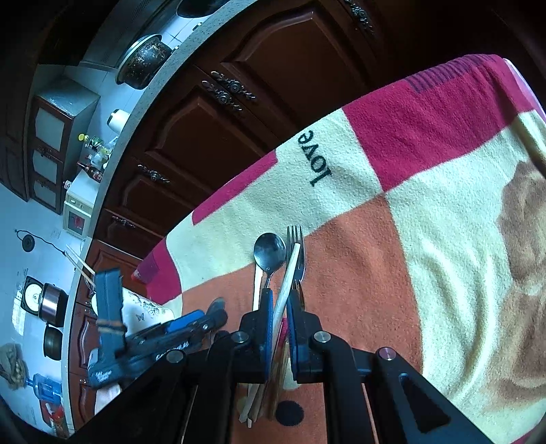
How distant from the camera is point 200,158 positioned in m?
0.647

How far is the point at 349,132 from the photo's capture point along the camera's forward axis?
0.169m

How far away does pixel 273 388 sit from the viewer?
6.54 inches

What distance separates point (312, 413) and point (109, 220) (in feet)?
3.861

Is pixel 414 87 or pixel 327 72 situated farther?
pixel 327 72

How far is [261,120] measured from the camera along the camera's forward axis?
545 millimetres

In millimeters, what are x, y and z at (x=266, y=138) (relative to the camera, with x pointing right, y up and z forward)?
(-27, 326, 605)

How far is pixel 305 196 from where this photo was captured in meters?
0.205

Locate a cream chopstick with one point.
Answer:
(288, 283)

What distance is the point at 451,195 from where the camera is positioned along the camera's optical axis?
0.123 m

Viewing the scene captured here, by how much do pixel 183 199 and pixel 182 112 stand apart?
394 mm

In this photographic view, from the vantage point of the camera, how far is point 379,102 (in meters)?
0.148

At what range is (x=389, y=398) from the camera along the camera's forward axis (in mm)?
45

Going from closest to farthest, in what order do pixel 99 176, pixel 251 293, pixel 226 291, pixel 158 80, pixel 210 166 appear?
1. pixel 251 293
2. pixel 226 291
3. pixel 158 80
4. pixel 210 166
5. pixel 99 176

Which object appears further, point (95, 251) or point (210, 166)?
point (95, 251)

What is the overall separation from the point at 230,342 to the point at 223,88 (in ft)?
1.963

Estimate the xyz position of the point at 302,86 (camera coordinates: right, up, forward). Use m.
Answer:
(0.075, 0.423, 0.454)

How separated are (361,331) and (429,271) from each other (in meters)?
0.070
